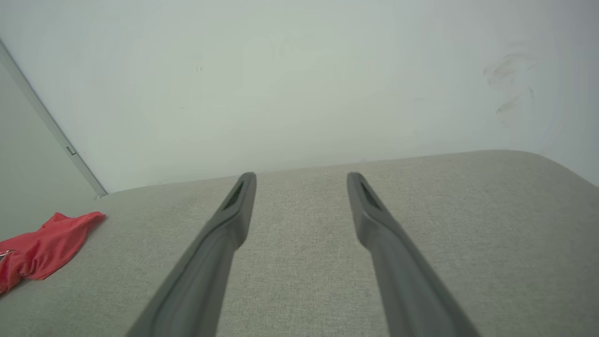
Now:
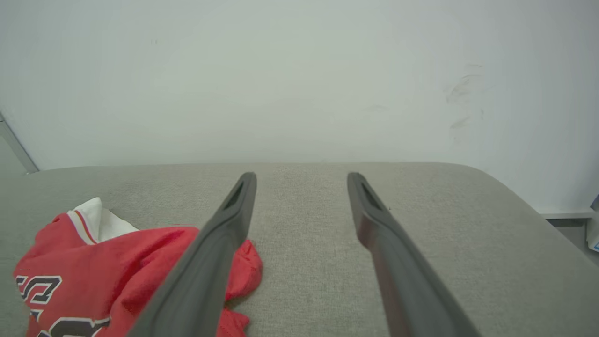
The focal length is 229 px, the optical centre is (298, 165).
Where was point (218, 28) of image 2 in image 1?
[251, 47]
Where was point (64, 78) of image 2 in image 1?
[123, 111]
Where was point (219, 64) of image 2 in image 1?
[255, 81]
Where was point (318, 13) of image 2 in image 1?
[343, 18]
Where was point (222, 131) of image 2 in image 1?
[262, 142]
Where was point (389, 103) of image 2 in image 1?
[426, 94]
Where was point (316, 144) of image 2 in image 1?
[353, 145]
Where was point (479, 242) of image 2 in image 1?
[541, 229]
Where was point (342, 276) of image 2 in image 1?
hidden
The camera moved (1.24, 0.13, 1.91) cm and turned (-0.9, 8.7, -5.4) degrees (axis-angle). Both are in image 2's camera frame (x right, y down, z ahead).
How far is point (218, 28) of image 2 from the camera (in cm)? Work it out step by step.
Match in image 1: (251, 47)
Lens distortion: small
Corrected for the turn = (251, 47) rotated by (0.9, -8.7, 5.4) degrees = (225, 32)
Shift in x = 225 - 218 = 7 px, too small to triangulate
Estimated depth ≈ 52.3 cm
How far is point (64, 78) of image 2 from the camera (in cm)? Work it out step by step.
Match in image 1: (123, 111)
Lens distortion: too large to triangulate
Estimated depth ≈ 61.2 cm
